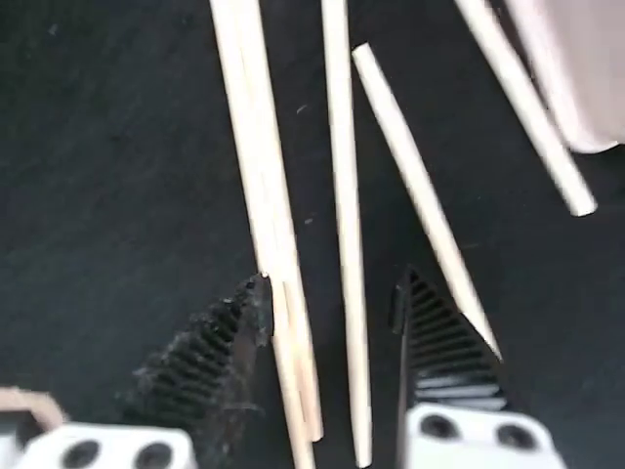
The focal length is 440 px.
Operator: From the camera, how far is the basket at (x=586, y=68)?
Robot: roughly 133 millimeters
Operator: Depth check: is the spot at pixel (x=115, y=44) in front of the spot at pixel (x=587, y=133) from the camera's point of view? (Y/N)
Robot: Y
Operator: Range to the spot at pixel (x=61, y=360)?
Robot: roughly 124 millimeters
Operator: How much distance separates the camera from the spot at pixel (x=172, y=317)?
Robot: roughly 128 millimeters
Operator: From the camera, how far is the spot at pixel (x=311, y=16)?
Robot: roughly 117 millimeters
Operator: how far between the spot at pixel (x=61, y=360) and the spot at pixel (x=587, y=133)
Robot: roughly 176 millimeters
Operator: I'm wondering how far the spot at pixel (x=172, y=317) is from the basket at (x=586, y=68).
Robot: roughly 142 millimeters
